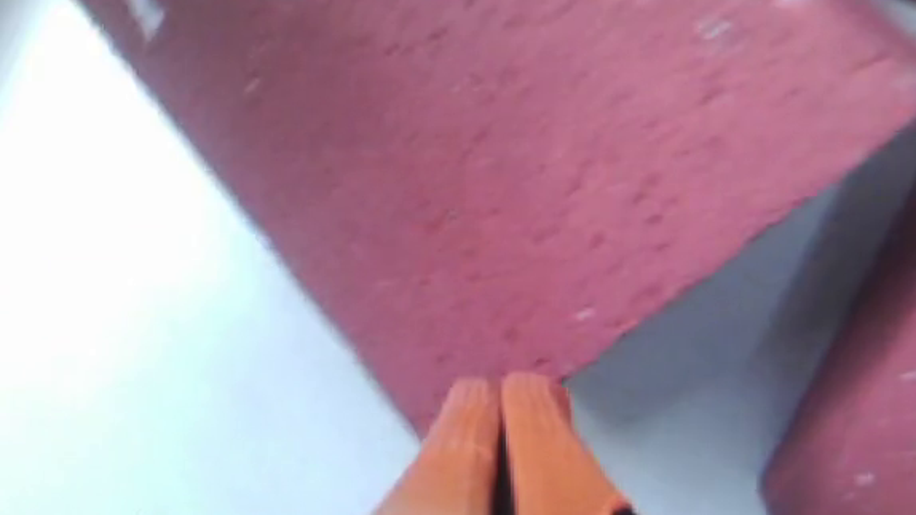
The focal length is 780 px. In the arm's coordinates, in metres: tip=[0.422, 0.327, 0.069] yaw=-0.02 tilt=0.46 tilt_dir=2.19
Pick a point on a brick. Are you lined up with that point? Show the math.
Brick: pixel (508, 107)
Spot straight below the gripper: (589, 357)
Gap right in the picture ≈ -0.003 m
Gap up in the picture ≈ 0.051 m
Picture right, in the arm's axes = (cos(yaw), sin(yaw)) = (cos(-0.02), sin(-0.02)) = (1.000, -0.020)
Picture up, in the arm's axes = (-sin(yaw), cos(yaw)) = (0.020, 1.000)
Move = gap right · picture right + gap up · picture up = -0.003 · (1.000, -0.020) + 0.051 · (0.020, 1.000) = (-0.002, 0.051) m
New position = tip + move = (0.422, 0.327) + (-0.002, 0.051) = (0.420, 0.378) m
Distance to move = √((-0.002)² + 0.051²) = 0.051 m
Lined up (within 0.02 m)? 0.051 ≥ 0.02, so no
